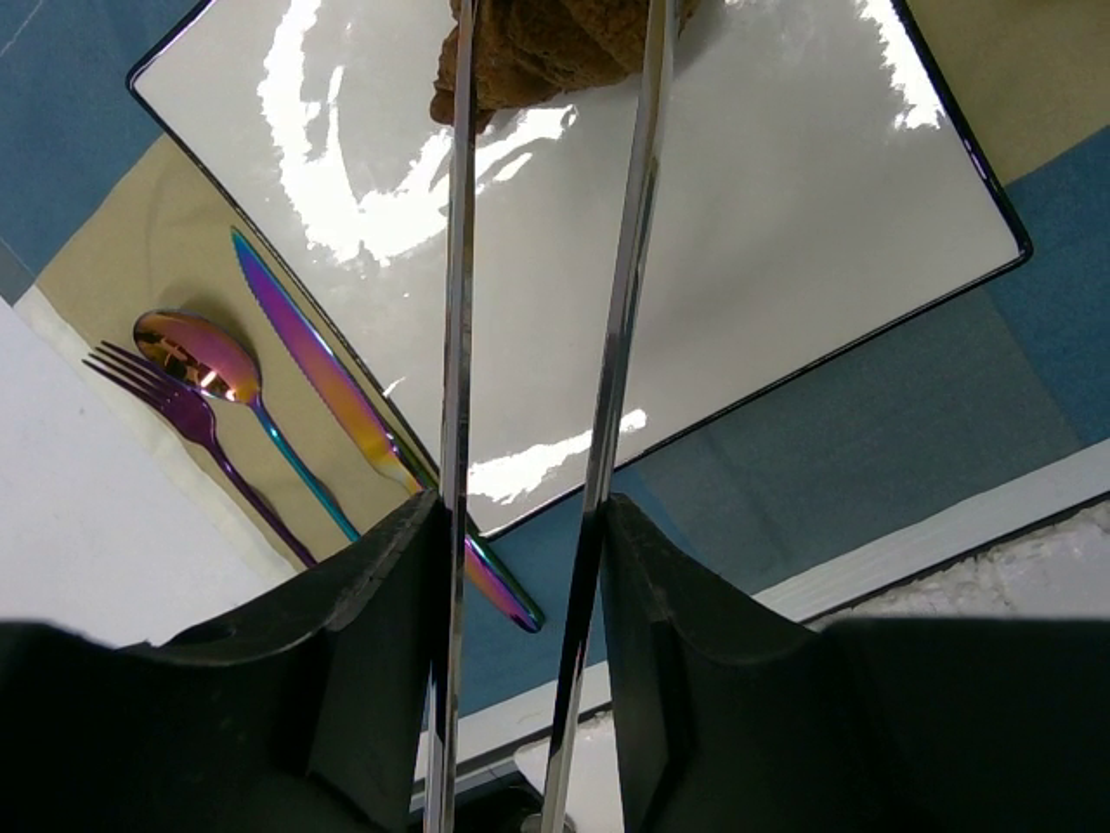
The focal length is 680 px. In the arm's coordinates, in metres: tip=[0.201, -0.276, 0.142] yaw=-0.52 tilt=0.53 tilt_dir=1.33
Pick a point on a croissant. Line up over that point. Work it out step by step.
Croissant: pixel (555, 44)
Going straight down, the gripper lands at: (582, 363)
Offset right in the picture ≈ -0.003 m
Offset up in the picture ≈ 0.098 m
Picture right, in the arm's axes = (cos(yaw), sin(yaw)) = (cos(-0.52), sin(-0.52)) = (0.868, -0.497)
Picture up, in the arm's axes = (-sin(yaw), cos(yaw)) = (0.497, 0.868)
Move = offset right × picture right + offset up × picture up = -0.003 × (0.868, -0.497) + 0.098 × (0.497, 0.868) = (0.046, 0.087) m
Goal = tip + move = (0.201, -0.276) + (0.046, 0.087) = (0.247, -0.189) m
Distance to move = √(0.046² + 0.087²) = 0.098 m
Lined up before the move (within 0.02 m)? 0.098 ≥ 0.02, so no
